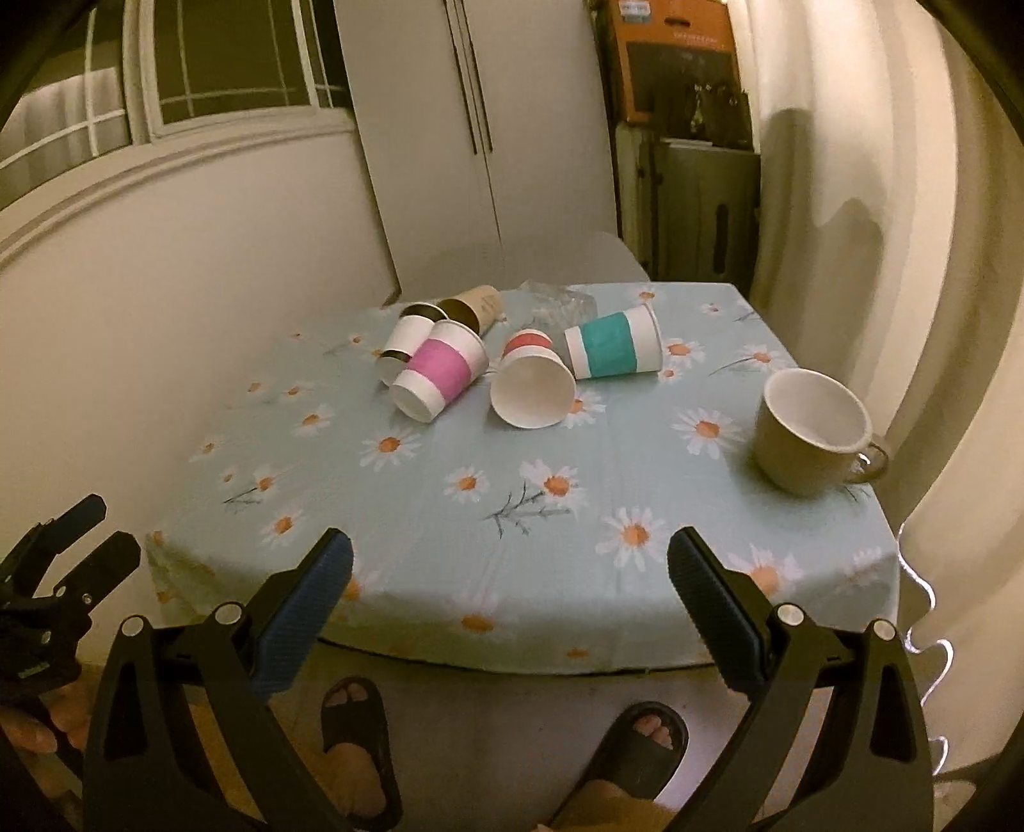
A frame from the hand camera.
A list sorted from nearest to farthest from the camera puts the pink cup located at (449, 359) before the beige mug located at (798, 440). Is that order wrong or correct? wrong
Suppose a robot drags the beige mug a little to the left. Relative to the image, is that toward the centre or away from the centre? toward the centre
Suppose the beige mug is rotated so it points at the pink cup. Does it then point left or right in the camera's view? left
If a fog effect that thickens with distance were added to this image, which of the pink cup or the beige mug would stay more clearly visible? the beige mug
